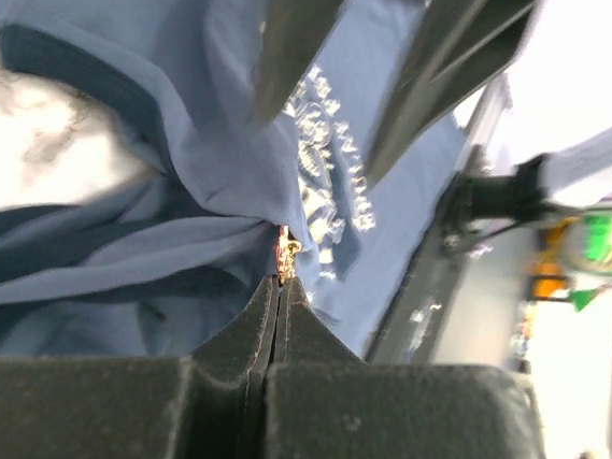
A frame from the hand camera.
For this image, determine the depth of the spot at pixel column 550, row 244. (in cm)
101 cm
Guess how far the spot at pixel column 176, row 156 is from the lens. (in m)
0.18 m
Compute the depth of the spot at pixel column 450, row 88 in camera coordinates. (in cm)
16 cm
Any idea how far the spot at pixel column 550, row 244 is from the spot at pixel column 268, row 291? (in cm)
106 cm
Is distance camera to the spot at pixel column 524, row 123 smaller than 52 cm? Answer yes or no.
No
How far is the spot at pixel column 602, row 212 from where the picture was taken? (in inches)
32 in
